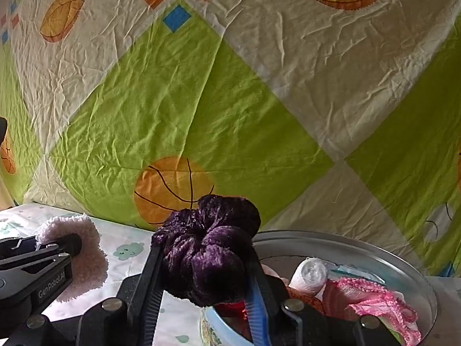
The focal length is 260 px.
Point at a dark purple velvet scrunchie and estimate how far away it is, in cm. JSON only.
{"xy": [206, 247], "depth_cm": 10.8}
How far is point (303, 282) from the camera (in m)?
0.218
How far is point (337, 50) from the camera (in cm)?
29.0
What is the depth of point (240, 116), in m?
0.354
